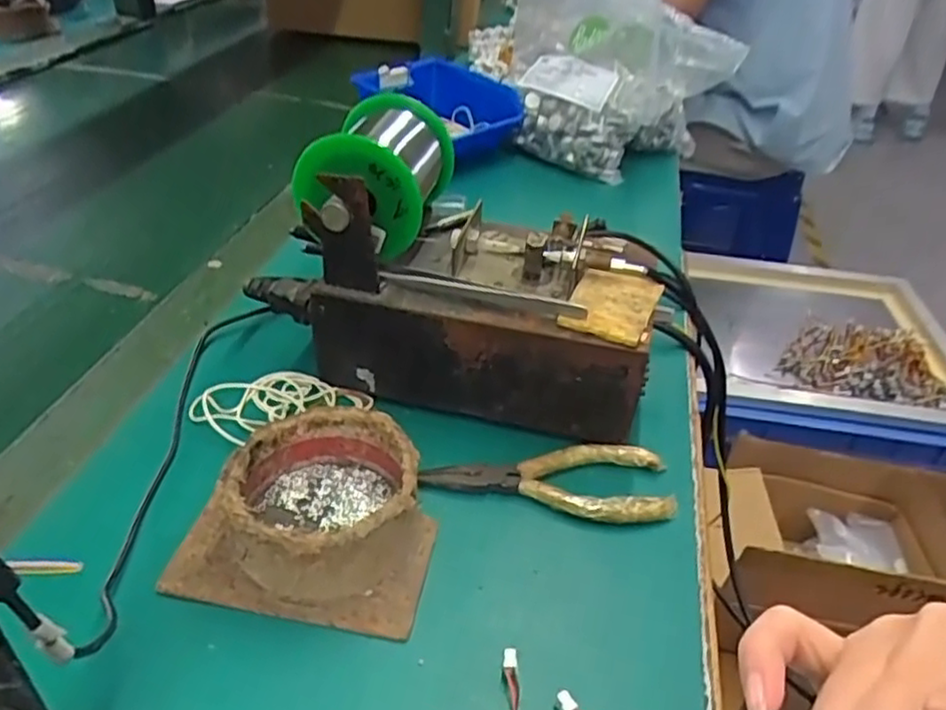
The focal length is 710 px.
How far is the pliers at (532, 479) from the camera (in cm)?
36.0
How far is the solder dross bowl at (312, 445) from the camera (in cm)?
31.9
